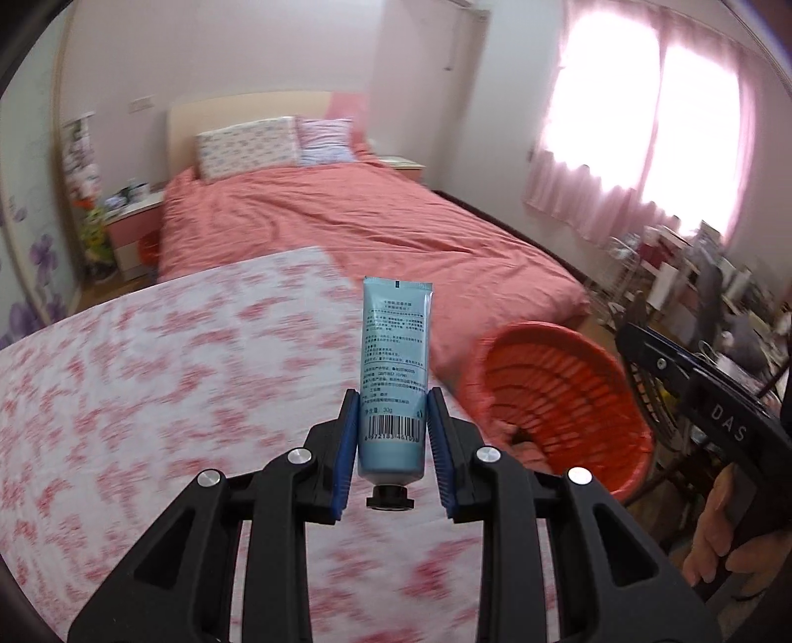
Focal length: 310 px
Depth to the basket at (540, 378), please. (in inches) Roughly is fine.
18 inches
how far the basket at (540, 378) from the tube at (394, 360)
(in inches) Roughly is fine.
16 inches
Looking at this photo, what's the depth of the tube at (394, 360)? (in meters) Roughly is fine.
0.12 meters
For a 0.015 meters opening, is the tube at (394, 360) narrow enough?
no
